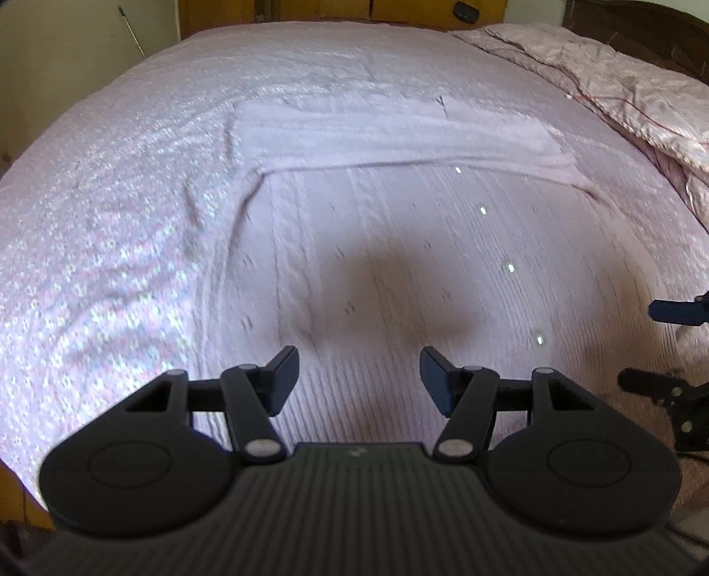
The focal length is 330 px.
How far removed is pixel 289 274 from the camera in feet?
0.77

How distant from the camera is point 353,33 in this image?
937 millimetres

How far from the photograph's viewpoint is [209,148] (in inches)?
13.35

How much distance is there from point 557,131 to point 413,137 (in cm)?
33.5

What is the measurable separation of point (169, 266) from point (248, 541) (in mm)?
236

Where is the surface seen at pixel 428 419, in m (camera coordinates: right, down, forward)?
(0.041, 0.084, 0.177)

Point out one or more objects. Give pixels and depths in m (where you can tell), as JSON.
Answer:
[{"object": "pale pink knitted cardigan", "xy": [399, 231], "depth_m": 0.272}, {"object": "pink floral sheet", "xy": [111, 221], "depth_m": 0.256}, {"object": "band", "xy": [390, 132]}, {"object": "rumpled pink quilt", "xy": [621, 84]}]

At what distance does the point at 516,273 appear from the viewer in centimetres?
25.2

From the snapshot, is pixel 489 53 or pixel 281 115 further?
pixel 489 53

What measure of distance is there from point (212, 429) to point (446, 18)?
3179 millimetres

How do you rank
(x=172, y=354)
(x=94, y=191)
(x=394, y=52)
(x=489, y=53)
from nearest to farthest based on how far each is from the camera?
(x=172, y=354)
(x=94, y=191)
(x=394, y=52)
(x=489, y=53)

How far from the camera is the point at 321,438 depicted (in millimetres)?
166

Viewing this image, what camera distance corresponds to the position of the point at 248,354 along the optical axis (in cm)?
19.4

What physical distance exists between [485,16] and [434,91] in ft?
9.06

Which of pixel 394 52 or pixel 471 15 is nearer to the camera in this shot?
pixel 394 52

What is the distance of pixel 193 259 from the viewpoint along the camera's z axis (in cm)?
23.3

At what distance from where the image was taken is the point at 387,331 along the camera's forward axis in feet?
0.70

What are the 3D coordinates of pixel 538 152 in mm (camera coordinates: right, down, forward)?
(263, -183, 410)
